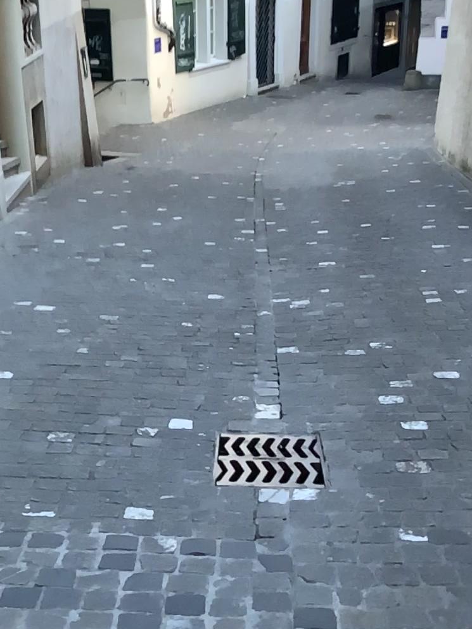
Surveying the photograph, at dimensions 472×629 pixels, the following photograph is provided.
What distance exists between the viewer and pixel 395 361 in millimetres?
4584

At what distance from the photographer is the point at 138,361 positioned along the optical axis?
15.0 feet

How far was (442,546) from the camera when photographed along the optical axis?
2832mm

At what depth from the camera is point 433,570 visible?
269 centimetres

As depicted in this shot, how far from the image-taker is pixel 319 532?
2.94 meters

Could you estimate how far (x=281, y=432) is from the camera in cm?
377

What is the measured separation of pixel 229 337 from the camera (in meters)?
4.94

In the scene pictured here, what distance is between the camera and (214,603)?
2.52 m

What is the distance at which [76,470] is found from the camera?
3356mm
